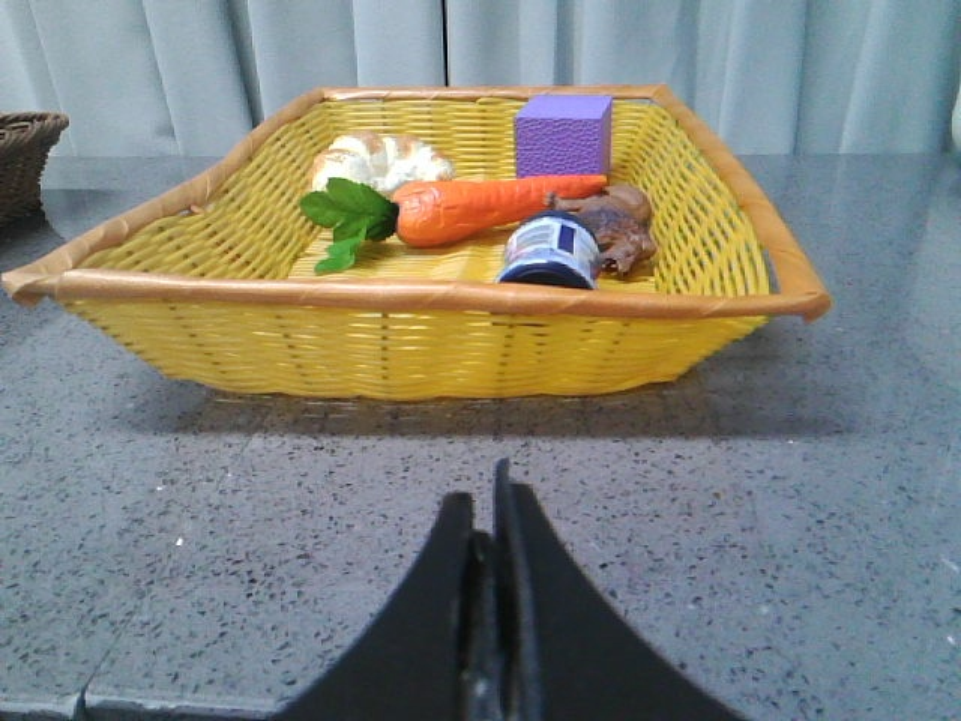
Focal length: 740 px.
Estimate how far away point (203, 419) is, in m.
0.306
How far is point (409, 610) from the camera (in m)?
0.079
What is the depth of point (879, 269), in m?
0.436
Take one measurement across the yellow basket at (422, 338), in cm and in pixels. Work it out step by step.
Real size ≈ 29.0 cm
Edge pixels: (63, 245), (796, 241)
Apparent size = √((796 - 63)² + (245 - 241)²) = 733 px
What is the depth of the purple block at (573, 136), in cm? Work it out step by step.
Real size ≈ 6.4 cm
Edge pixels: (515, 136), (610, 136)
Apparent size = 610 - 515 = 95 px
Depth = focal length · real size / apparent size = 740 · 6.4 / 95 = 49.9 cm
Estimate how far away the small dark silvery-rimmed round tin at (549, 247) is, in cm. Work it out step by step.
Real size ≈ 4.4 cm
Edge pixels: (506, 244), (599, 252)
Apparent size = √((599 - 506)² + (252 - 244)²) = 93 px
Depth = focal length · real size / apparent size = 740 · 4.4 / 93 = 35.0 cm
